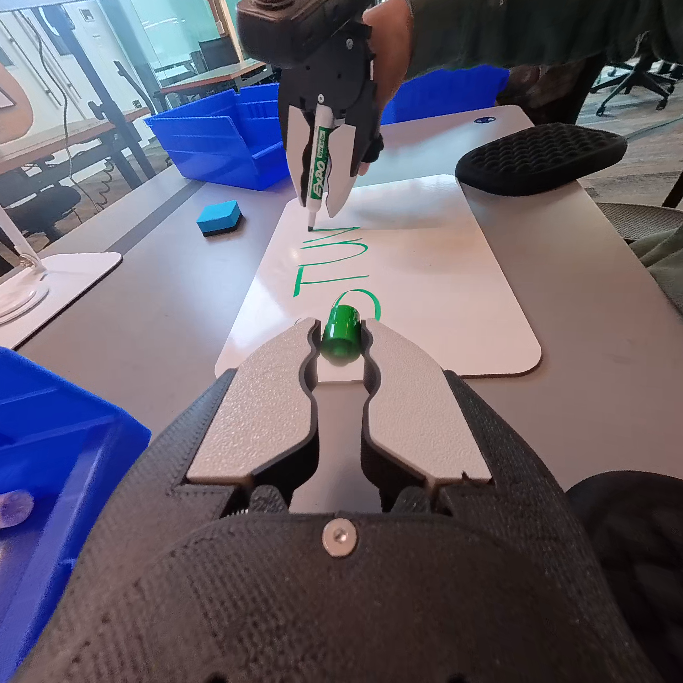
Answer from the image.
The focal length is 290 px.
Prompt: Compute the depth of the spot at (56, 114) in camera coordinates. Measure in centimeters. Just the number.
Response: 362.9

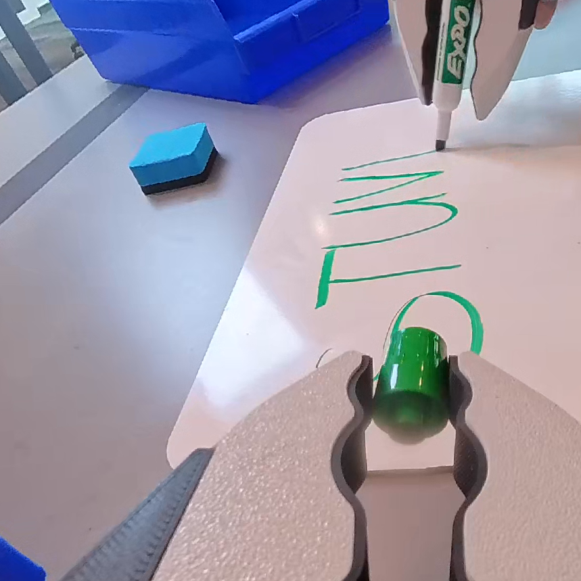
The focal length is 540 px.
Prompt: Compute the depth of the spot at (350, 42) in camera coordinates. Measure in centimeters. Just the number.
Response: 56.8

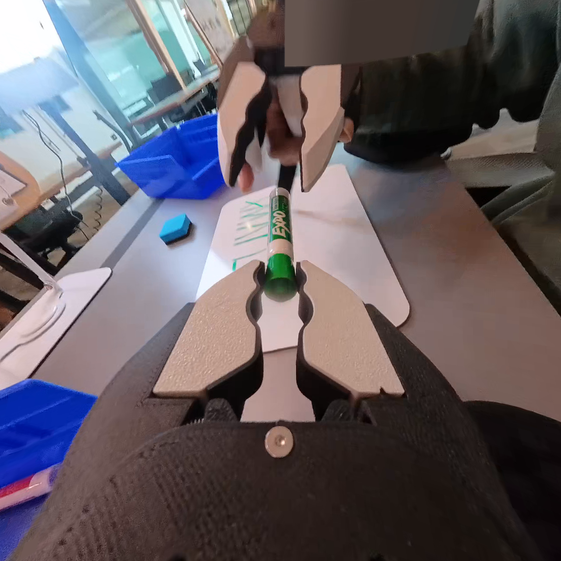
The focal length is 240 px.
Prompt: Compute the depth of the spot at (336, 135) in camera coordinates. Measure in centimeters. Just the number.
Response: 15.4

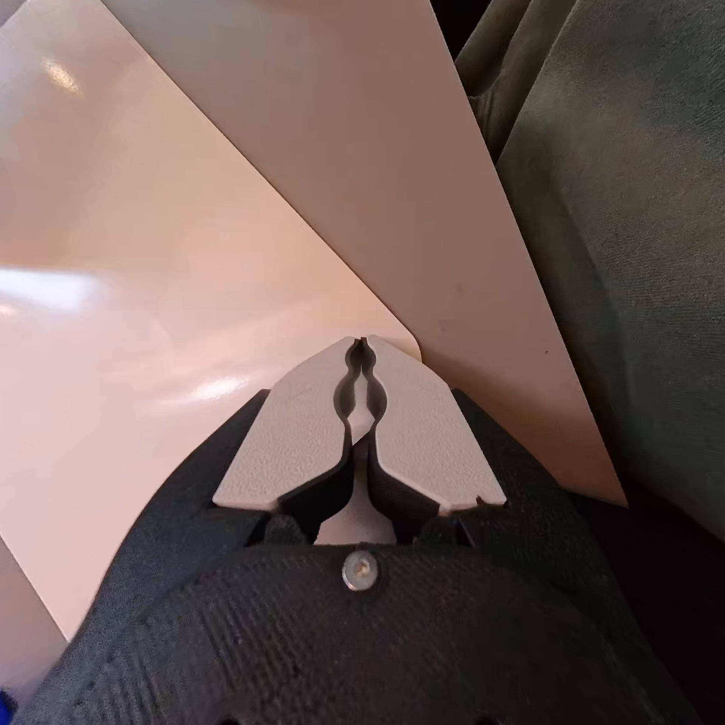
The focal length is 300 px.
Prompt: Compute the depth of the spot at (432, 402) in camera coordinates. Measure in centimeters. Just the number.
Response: 9.1

